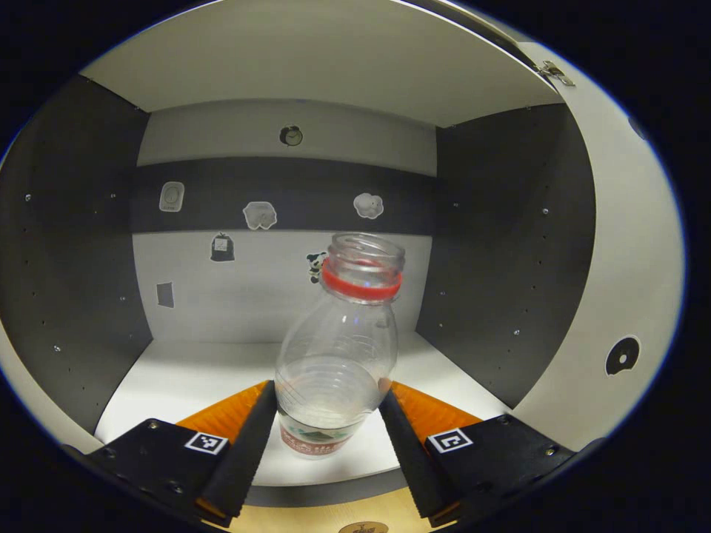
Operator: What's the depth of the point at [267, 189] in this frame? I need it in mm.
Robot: 292 millimeters
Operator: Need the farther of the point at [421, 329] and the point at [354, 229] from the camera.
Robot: the point at [421, 329]
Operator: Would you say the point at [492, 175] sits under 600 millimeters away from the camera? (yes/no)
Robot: yes
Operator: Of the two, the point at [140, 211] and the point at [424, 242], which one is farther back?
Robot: the point at [424, 242]
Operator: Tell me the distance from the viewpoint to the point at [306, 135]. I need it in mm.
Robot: 289 millimeters
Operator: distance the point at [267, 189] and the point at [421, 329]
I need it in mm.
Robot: 379 millimeters
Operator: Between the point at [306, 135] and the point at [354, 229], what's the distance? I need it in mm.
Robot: 175 millimeters
